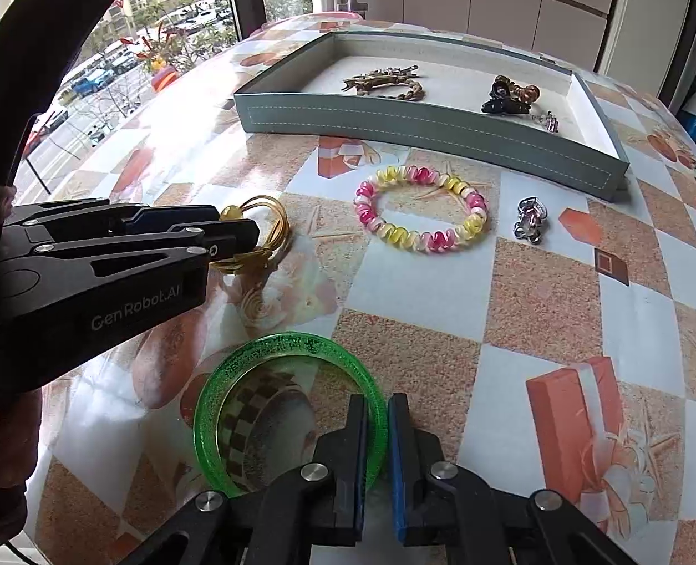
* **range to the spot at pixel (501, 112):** 24.3 cm
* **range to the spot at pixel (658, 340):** 12.7 cm
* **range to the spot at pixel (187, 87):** 33.4 cm
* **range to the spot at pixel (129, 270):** 8.4 cm
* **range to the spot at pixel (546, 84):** 29.6 cm
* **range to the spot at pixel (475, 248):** 16.8 cm
